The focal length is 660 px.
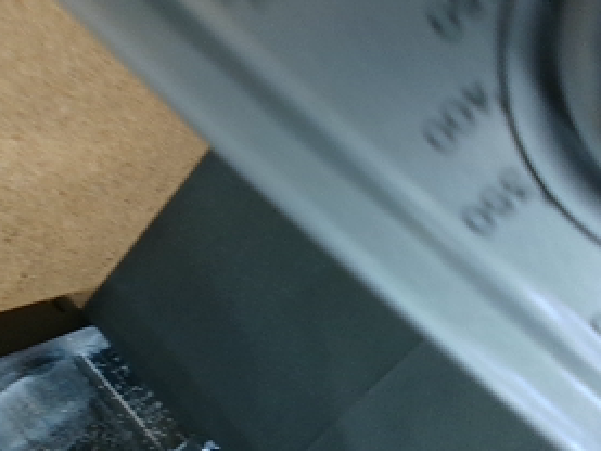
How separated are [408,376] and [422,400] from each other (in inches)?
0.64

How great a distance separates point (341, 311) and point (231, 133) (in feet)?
1.228

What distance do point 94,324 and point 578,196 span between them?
0.447 m

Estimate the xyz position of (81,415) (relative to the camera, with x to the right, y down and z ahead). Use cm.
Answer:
(-13.6, 11.8, 41.6)

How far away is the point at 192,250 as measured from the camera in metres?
0.473

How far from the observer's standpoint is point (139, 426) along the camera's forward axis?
438 mm

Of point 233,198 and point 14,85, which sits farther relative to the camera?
point 233,198

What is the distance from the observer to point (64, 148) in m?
0.328

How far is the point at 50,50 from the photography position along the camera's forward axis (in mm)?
268

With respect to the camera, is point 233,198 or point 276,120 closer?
point 276,120

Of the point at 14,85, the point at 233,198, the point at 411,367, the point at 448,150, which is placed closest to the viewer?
the point at 448,150

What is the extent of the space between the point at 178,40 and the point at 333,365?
0.390 m

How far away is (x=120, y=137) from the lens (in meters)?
0.360

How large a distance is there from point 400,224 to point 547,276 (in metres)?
0.013

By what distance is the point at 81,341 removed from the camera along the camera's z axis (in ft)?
1.483

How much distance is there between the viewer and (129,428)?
1.418 feet

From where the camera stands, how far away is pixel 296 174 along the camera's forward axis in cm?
6.2

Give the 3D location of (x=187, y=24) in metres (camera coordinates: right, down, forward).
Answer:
(-0.010, -0.019, 0.062)

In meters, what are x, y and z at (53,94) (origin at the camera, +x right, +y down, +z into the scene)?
(-0.107, -0.057, 0.290)

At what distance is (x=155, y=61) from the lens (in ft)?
0.209

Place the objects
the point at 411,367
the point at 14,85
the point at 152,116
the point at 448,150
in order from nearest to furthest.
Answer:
the point at 448,150 < the point at 14,85 < the point at 152,116 < the point at 411,367

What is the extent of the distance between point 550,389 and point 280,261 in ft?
1.270

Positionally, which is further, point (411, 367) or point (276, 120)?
point (411, 367)
